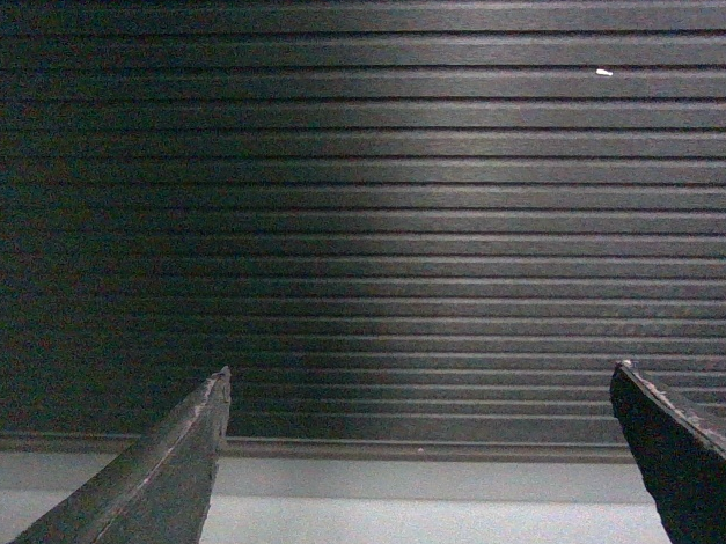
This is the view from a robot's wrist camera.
> Please report the distance between the lens and pixel (513, 269). Measure in meters. Round it. Leave out the unit.
0.42
> Which is the more distant of pixel (583, 12) and pixel (29, 324)?
pixel (29, 324)
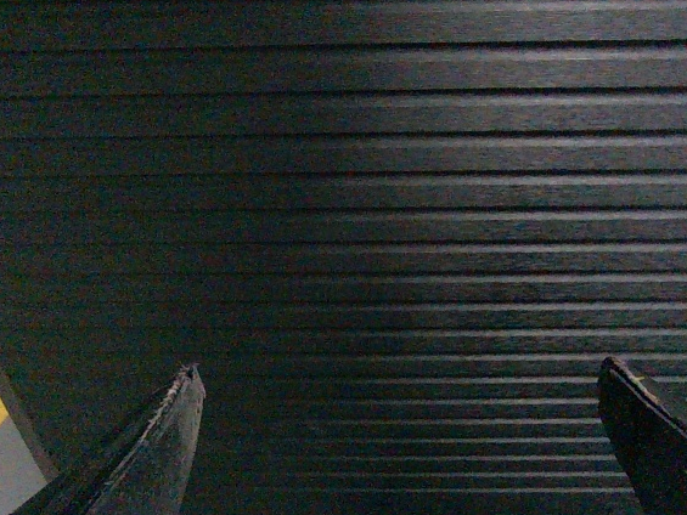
> Please report the distance between the lens and pixel (89, 220). Measure in meters. Round it. Leave out the unit.
0.30
> Which is the more distant of pixel (534, 491) and pixel (168, 174)?
pixel (534, 491)
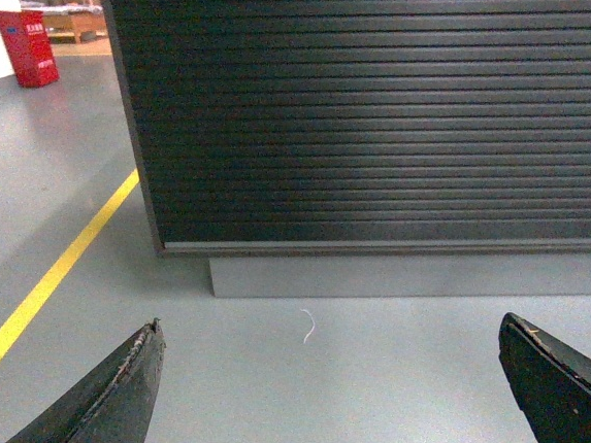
> Please report the distance between the lens and pixel (313, 186). Measure in meters. Round it. Leave out the unit.
0.78
> Which is the more distant of pixel (458, 195) and pixel (548, 355)?
pixel (458, 195)
